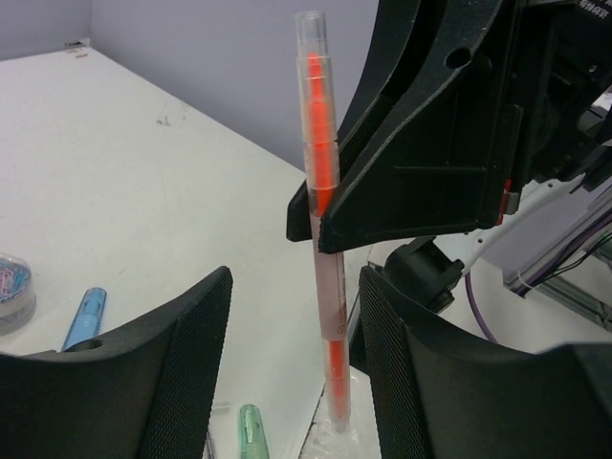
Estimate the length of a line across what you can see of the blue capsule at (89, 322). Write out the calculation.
Real span ≈ 2.7 cm
Edge pixels: (74, 316), (101, 327)
Apparent span = √((101 - 74)² + (327 - 316)²) = 29 px
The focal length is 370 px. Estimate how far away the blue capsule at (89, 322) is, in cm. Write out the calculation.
Distance from the camera = focal length · real span / apparent span = 370 · 2.7 / 29 = 34.4 cm
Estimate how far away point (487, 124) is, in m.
0.138
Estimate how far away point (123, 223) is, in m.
0.483
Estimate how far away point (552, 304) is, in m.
0.753
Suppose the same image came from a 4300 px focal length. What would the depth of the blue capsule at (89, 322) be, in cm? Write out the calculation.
Distance from the camera = focal length · real span / apparent span = 4300 · 2.7 / 29 = 400.3 cm
